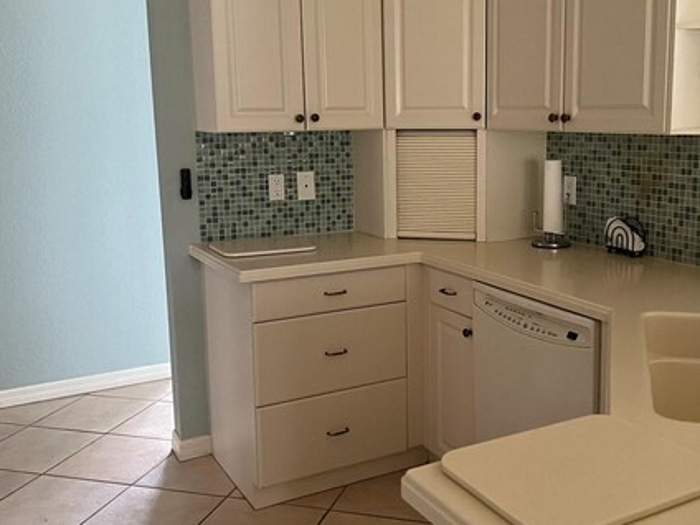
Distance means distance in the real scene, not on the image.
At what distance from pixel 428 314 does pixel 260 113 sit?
38.3 inches

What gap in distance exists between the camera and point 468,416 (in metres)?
2.78

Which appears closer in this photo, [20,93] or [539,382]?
[539,382]

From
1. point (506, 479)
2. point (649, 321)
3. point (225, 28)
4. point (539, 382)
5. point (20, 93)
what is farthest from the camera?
point (20, 93)

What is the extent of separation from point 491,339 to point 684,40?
108 cm

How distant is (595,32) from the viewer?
2.46 m

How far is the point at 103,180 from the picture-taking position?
407cm

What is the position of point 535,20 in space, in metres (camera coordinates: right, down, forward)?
(0.65, -0.85, 2.71)

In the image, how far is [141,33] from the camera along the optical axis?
404 cm

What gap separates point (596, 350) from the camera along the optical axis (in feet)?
6.82

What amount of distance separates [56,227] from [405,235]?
1836mm

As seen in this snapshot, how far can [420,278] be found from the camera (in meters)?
2.95

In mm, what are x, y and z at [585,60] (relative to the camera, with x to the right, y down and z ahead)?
(769, -661, 2518)

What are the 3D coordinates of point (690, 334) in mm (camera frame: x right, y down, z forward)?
(867, 183, 1967)

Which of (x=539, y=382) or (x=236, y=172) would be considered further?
(x=236, y=172)

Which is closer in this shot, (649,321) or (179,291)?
(649,321)

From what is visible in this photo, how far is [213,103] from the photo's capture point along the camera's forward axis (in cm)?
288

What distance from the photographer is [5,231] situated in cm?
388

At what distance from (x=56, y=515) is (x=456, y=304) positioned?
1609 millimetres

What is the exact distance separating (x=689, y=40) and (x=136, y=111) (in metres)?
2.80

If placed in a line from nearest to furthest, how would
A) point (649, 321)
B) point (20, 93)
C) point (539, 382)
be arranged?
1. point (649, 321)
2. point (539, 382)
3. point (20, 93)

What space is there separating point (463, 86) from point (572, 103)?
528 mm

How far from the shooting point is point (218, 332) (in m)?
3.11
